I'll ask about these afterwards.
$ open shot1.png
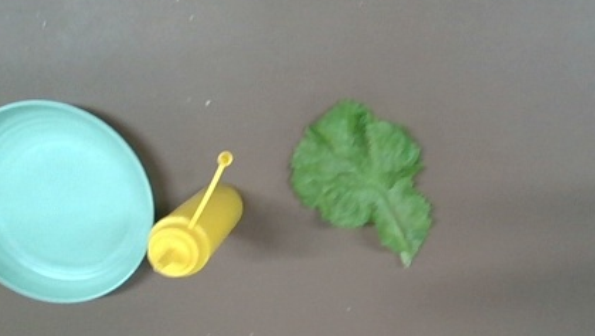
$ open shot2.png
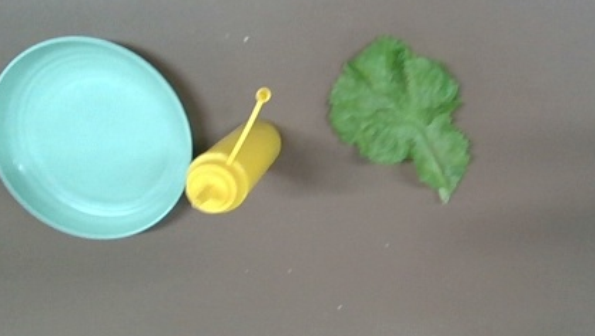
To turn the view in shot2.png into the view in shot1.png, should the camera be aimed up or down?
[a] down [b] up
b
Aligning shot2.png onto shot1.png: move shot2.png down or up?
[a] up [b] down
b
